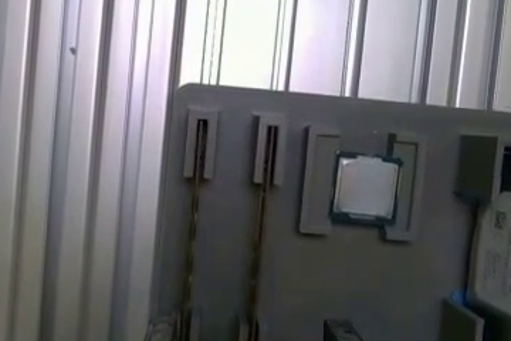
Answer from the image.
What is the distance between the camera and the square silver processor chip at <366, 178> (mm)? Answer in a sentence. The depth of the square silver processor chip at <366, 178> is 298 millimetres.
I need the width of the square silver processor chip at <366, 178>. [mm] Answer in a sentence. A gripper closing on the square silver processor chip at <366, 178> needs an opening of about 33 millimetres.
